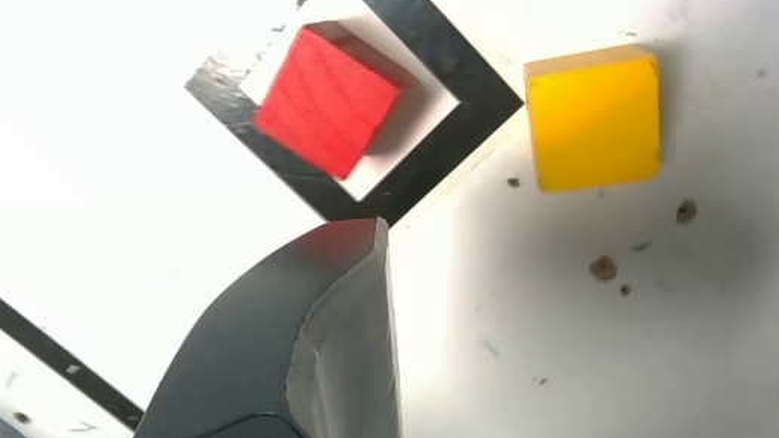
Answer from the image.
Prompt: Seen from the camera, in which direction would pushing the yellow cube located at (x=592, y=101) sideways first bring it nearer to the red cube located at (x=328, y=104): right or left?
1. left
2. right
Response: 1. left

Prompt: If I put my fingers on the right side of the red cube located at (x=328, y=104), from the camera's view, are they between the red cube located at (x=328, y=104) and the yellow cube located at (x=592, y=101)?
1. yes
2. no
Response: 1. yes

